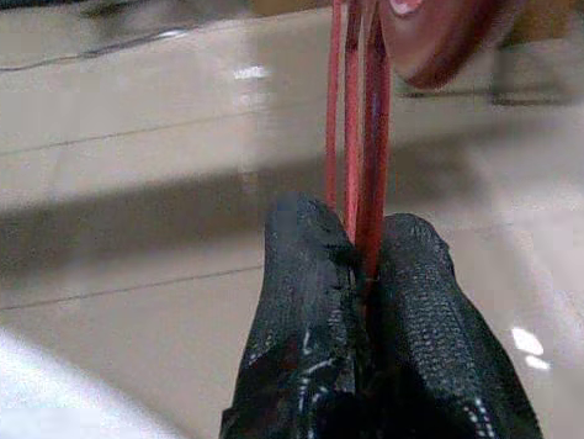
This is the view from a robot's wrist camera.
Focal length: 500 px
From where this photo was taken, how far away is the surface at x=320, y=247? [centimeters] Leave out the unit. 7.3
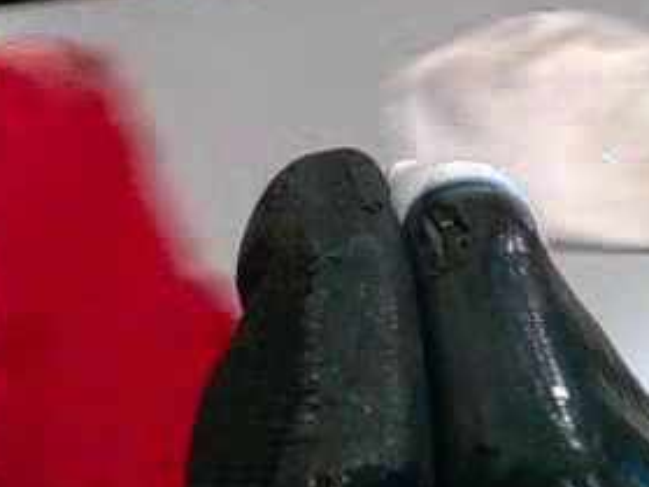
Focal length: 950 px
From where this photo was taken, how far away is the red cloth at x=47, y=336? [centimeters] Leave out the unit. 28.1
